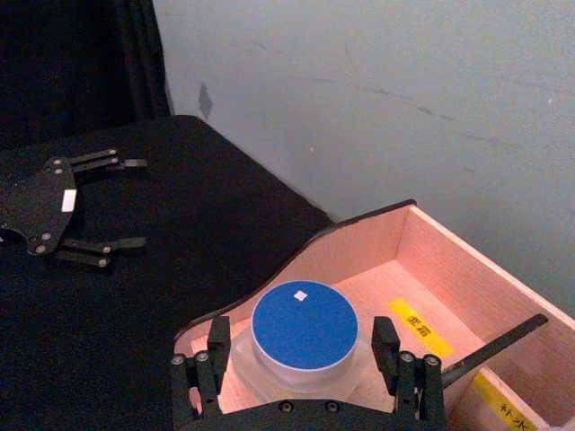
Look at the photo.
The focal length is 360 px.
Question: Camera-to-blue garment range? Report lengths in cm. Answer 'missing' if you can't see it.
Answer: missing

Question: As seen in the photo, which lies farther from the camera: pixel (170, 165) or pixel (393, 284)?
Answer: Pixel (170, 165).

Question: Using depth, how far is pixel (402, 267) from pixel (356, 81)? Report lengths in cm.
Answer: ~19.5 centimetres.

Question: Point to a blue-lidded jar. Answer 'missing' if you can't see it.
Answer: (305, 331)

